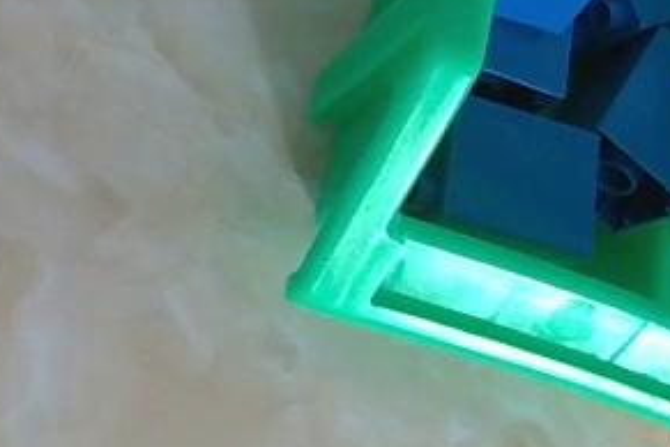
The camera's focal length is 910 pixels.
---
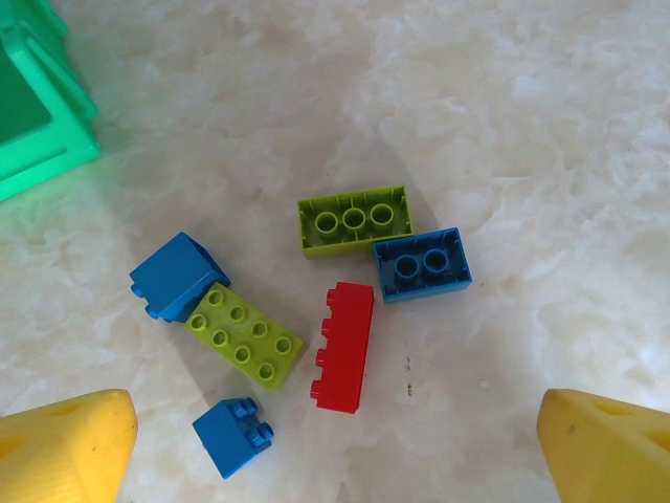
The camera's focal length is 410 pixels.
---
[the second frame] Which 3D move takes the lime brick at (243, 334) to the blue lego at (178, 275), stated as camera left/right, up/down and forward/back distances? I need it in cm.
3.6 cm left; 3.3 cm up; 0.2 cm forward
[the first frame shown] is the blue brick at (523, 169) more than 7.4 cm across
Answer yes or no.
no
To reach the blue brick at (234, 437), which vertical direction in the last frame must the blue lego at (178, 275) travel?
down
